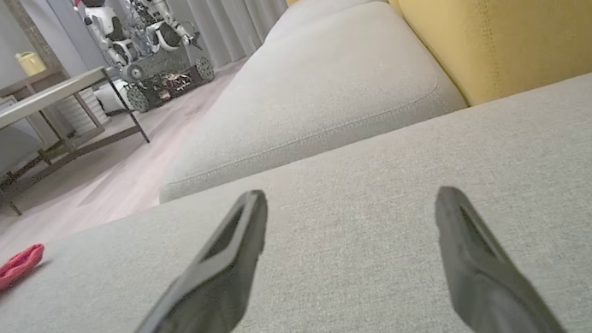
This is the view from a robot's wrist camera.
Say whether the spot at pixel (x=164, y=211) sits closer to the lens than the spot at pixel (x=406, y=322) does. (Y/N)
N
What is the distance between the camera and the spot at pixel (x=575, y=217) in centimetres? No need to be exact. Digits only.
25
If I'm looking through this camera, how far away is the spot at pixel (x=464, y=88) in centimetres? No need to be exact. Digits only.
68
